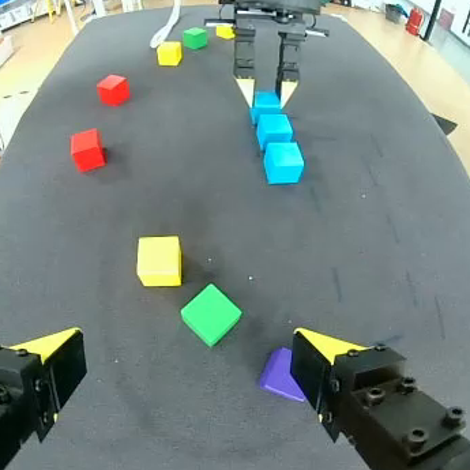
width across the green cube at (211, 314) (centimetres) = 3.2
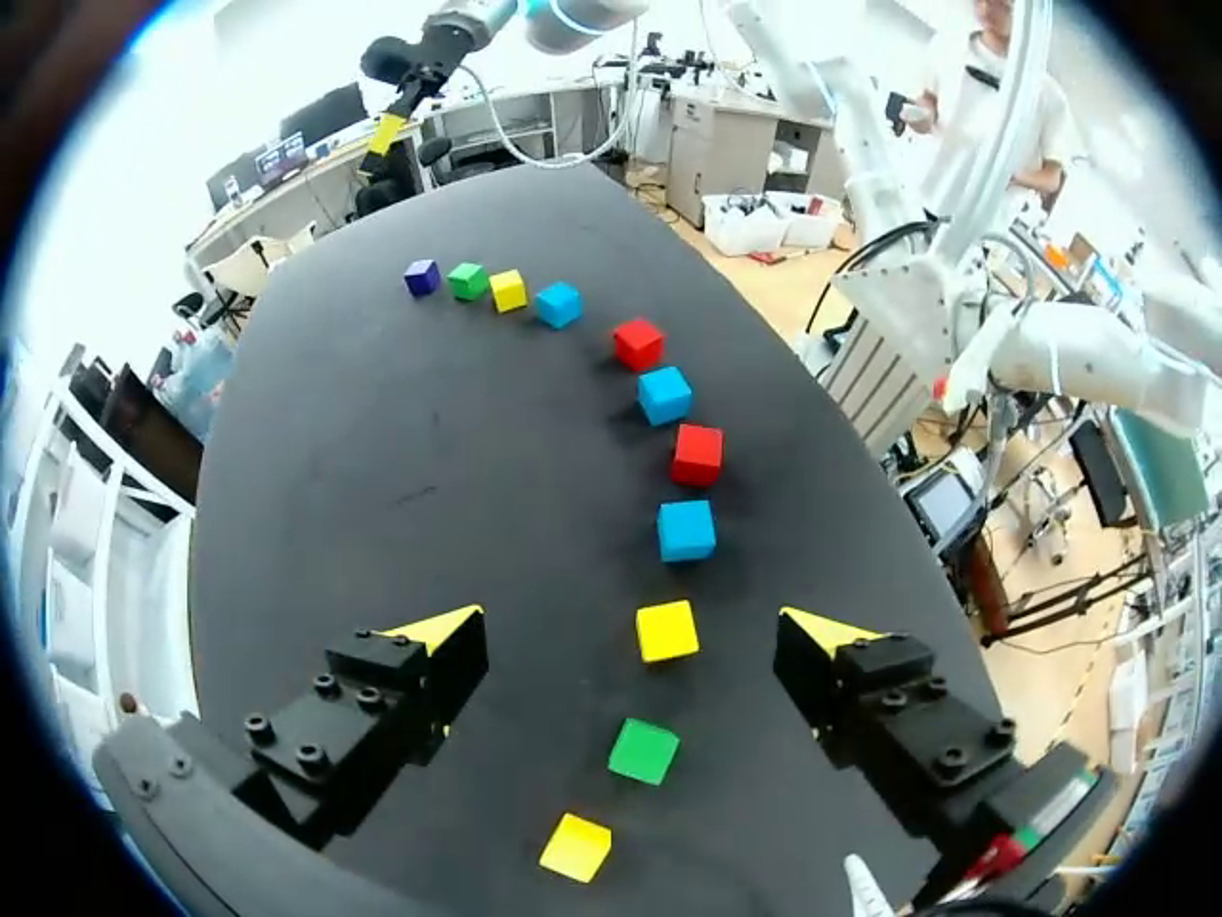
width across the blue cube at (684, 524) (centimetres) = 3.3
